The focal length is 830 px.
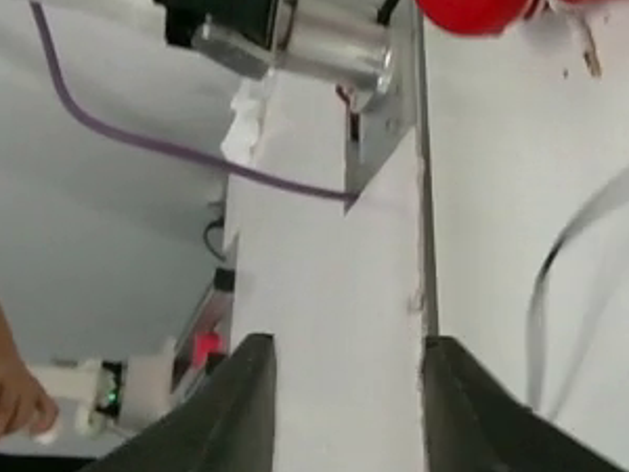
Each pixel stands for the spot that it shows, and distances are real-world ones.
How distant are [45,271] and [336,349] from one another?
1198 millimetres

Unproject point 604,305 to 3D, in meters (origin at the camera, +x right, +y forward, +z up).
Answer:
(0.112, 0.312, -0.027)

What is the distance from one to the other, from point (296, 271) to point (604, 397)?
1.511ft

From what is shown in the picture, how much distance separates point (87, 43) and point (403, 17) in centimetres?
66.7

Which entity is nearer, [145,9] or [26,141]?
[145,9]

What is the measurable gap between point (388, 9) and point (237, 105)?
56.2 cm

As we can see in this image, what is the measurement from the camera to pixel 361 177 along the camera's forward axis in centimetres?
60.7

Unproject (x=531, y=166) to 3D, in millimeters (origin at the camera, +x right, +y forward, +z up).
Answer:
(103, 386, 33)

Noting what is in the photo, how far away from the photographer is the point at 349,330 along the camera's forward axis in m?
0.579

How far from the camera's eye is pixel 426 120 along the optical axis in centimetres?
52.6

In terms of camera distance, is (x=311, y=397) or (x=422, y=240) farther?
(x=311, y=397)

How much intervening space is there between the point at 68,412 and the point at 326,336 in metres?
0.644

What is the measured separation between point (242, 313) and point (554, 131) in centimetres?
61.6

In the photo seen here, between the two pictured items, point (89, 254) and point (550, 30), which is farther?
point (89, 254)

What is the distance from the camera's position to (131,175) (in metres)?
1.419

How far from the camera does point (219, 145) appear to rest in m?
1.325

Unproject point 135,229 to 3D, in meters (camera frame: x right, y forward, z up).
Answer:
(-0.332, 1.559, 0.012)

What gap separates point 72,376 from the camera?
3.775 ft

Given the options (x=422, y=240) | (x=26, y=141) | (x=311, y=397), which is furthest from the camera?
(x=26, y=141)

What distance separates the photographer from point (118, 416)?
119.0 centimetres

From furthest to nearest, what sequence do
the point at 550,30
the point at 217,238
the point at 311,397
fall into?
the point at 217,238
the point at 311,397
the point at 550,30

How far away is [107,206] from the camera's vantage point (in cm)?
148.3

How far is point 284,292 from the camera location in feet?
2.538
